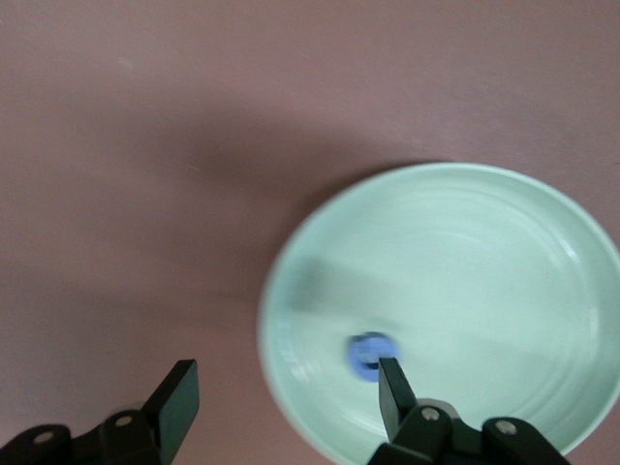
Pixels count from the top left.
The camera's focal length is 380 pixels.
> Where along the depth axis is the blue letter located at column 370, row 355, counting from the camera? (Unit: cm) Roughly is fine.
23 cm
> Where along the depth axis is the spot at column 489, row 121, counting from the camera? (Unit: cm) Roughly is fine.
20 cm
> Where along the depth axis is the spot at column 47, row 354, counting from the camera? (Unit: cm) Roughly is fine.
26 cm
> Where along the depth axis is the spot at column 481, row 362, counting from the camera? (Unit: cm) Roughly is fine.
22 cm
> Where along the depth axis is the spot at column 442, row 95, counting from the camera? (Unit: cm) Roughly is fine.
20 cm
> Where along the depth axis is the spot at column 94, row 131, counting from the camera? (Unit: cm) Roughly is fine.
22 cm
